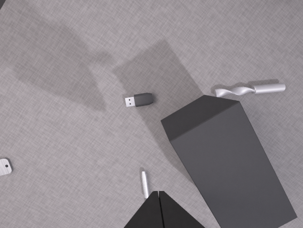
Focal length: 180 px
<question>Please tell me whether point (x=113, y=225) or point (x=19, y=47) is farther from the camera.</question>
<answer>point (x=113, y=225)</answer>
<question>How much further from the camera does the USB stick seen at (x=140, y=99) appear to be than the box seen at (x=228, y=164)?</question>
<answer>approx. 73 millimetres</answer>
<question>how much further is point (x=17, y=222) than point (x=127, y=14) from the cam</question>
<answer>approx. 41 millimetres</answer>
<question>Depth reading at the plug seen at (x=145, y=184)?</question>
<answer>approx. 257 millimetres</answer>
